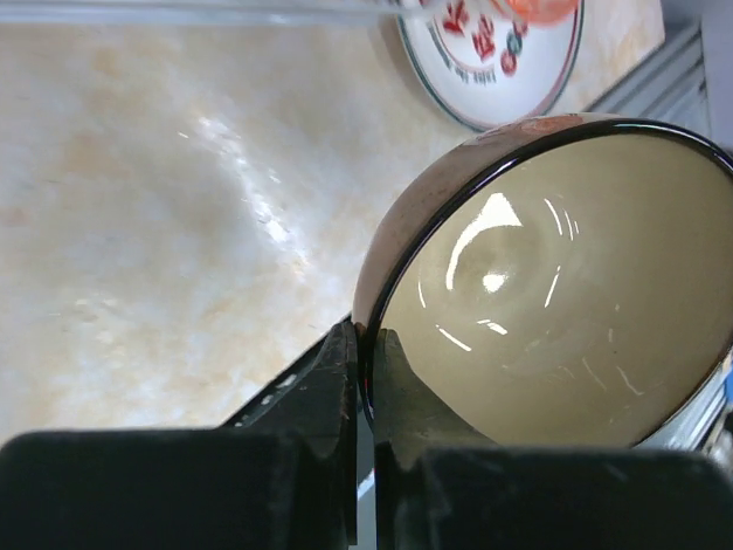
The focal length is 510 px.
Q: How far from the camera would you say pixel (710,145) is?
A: I'd estimate 5.3 inches.
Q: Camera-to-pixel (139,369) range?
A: About 11.4 inches.
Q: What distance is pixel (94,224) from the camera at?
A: It's roughly 10.4 inches from the lens.
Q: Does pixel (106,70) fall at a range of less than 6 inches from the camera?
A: no
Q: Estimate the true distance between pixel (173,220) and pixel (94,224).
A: Close to 1.6 inches.
